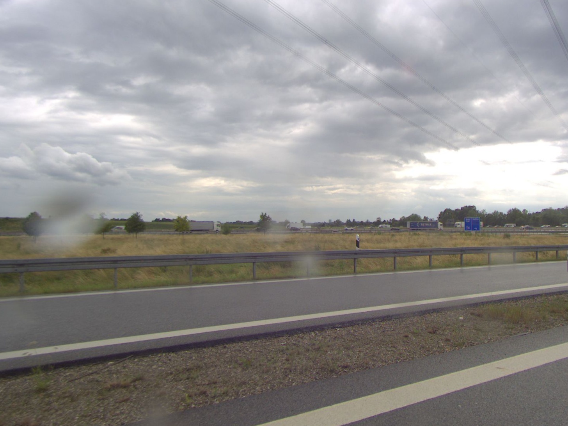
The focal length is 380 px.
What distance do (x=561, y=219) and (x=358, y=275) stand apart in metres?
5.59

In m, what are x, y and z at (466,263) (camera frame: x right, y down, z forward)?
(7.61, 2.01, 15.31)

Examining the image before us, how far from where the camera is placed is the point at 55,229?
70.8 m

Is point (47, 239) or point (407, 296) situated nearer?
point (407, 296)

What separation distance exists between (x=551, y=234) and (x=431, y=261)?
31.4 ft

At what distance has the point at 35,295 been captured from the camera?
908 centimetres

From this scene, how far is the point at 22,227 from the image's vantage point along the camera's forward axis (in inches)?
3003

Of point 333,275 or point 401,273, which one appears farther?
point 401,273

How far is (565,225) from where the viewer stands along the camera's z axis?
7.58 metres

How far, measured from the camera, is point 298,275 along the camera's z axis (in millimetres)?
11869

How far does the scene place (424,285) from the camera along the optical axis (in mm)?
9079

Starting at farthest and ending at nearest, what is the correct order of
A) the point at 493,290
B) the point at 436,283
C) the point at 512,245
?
1. the point at 512,245
2. the point at 436,283
3. the point at 493,290

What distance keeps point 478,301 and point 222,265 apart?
20.4m

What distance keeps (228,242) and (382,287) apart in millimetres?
43518

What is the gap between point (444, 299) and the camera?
754 centimetres

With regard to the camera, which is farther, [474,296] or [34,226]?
[34,226]

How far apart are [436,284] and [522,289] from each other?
1.94 meters

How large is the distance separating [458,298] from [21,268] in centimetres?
1014

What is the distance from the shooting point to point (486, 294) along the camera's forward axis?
797 cm

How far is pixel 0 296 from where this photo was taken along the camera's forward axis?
8.86 meters

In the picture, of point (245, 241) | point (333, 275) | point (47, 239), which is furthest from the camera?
point (47, 239)

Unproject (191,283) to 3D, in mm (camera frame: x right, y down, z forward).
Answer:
(-2404, 1808, 10405)

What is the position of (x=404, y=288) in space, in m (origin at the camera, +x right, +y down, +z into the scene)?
(2.82, 1.70, 8.70)
